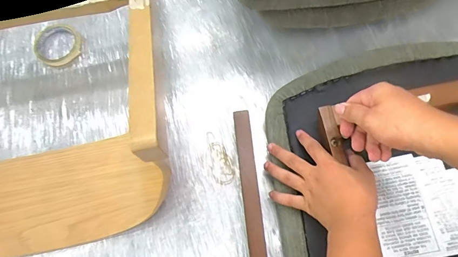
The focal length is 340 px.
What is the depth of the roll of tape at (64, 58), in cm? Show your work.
Edge pixels: (33, 45), (82, 45)
Real span ≈ 10.2 cm
Apparent span = 82 - 33 = 49 px
Depth = focal length · real span / apparent span = 340 · 10.2 / 49 = 70.8 cm
